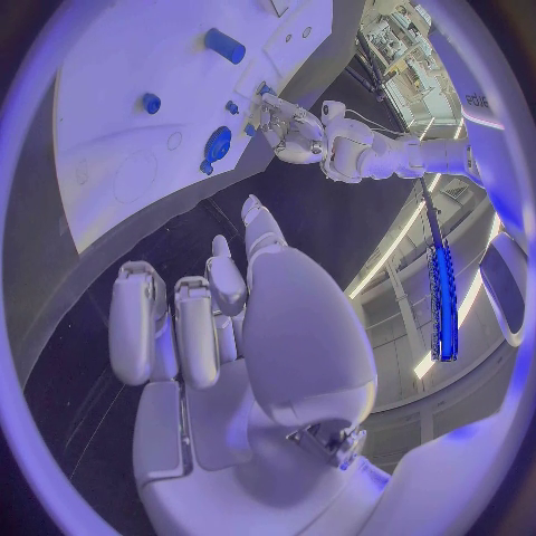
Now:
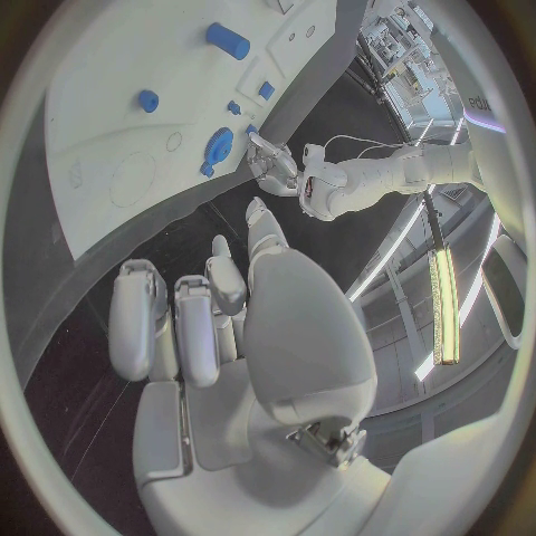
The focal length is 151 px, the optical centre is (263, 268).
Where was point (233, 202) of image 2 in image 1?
[233, 199]
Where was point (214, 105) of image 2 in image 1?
[213, 105]
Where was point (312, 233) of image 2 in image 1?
[311, 230]
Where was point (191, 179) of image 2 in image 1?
[191, 176]
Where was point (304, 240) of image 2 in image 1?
[303, 237]
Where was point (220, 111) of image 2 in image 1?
[219, 111]
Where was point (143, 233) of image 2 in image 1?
[145, 228]
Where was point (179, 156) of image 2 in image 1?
[179, 155]
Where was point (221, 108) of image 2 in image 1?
[220, 108]
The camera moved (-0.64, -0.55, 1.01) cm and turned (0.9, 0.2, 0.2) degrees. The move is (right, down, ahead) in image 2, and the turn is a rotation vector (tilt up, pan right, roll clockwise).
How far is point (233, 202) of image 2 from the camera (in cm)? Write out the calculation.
In image 1: (233, 199)
Lens distortion: too large to triangulate
Depth by eye ≈ 87.7 cm
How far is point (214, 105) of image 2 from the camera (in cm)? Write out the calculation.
In image 1: (213, 105)
Lens distortion: too large to triangulate
Depth by eye ≈ 15.0 cm
